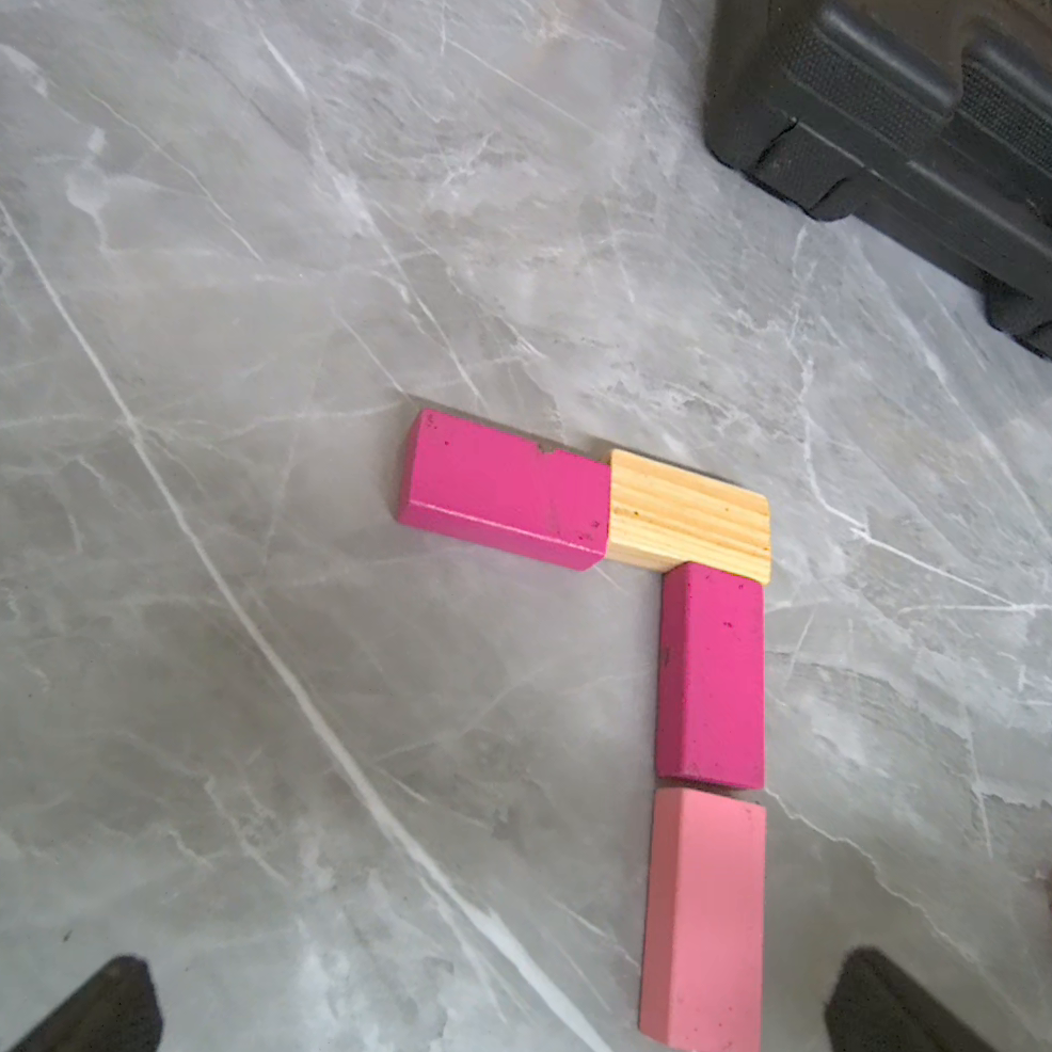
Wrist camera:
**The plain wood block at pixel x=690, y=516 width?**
Maybe 1.2 in.

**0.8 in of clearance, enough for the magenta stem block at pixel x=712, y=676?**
nope

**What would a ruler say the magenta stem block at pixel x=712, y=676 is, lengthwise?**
Around 2.4 in long.

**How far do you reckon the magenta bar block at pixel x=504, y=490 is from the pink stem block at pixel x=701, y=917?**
~4.8 in

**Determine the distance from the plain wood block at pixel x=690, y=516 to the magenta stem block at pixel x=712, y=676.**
Close to 1.9 in.

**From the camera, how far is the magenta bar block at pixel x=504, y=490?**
Around 7.9 in.

